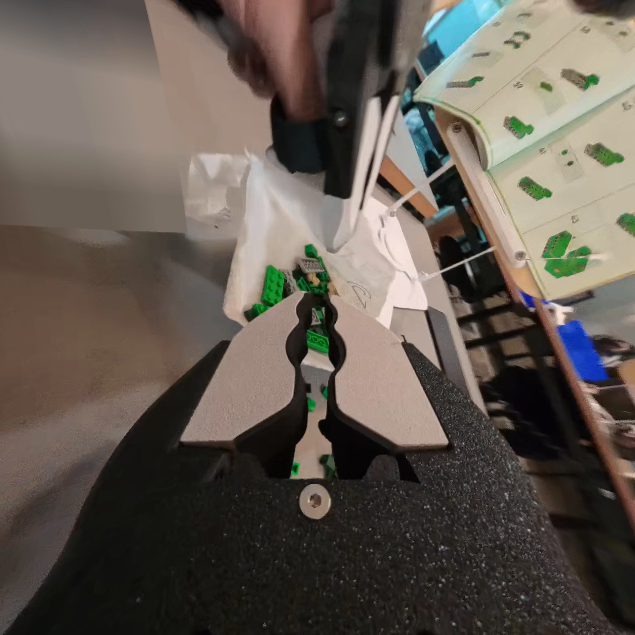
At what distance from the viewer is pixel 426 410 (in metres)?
0.071

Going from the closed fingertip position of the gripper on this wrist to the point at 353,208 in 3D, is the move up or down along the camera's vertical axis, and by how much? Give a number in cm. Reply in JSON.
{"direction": "up", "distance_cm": 5.1}

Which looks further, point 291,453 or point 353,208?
point 291,453

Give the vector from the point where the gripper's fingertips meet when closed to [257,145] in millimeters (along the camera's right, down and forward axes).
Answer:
(-70, -193, 170)

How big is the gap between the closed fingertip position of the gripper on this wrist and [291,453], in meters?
0.125

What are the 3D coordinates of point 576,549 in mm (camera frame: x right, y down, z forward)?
(2708, 2431, 2788)

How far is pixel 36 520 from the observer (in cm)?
11.0

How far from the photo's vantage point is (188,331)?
181 mm

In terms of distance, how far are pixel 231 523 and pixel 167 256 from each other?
0.187 metres

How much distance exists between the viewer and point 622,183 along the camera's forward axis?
315 millimetres

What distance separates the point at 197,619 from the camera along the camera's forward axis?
0.037m

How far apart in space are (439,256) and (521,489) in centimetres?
238.3

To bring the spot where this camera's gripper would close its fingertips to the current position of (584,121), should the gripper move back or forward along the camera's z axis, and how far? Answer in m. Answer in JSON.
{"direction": "forward", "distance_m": 0.175}

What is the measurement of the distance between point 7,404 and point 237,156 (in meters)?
0.183

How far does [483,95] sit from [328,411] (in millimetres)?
425

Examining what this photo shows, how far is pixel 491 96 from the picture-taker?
312mm

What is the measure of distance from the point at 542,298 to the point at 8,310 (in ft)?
1.678

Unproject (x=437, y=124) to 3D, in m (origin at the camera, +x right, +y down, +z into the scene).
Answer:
(0.170, -0.275, 0.378)

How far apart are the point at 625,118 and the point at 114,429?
22.26 inches

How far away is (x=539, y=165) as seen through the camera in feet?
1.109

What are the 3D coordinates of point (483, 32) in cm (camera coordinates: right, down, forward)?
(21.6, -37.1, 34.7)

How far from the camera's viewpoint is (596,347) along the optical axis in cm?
150.0

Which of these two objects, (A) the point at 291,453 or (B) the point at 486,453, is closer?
(B) the point at 486,453

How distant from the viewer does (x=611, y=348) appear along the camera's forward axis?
4.839ft

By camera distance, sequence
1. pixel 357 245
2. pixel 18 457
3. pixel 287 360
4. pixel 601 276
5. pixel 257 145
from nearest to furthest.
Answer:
pixel 287 360, pixel 18 457, pixel 357 245, pixel 257 145, pixel 601 276

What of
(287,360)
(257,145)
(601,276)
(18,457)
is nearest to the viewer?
(287,360)

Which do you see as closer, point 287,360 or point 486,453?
point 486,453
